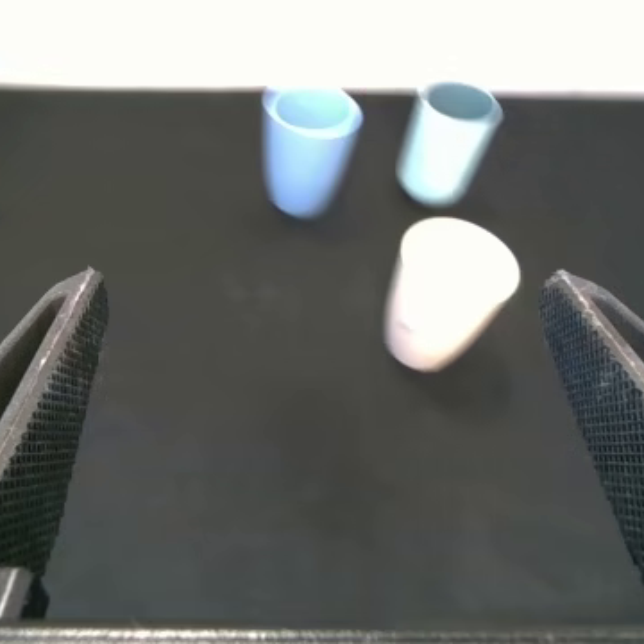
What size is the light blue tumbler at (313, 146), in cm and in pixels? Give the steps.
Physical size: about 11.2 cm
Endpoints: (313, 90), (313, 217)
Size in pixels = 217 - 90 = 127 px
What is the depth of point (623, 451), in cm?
9.7
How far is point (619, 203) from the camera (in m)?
0.604
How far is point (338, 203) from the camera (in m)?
0.567
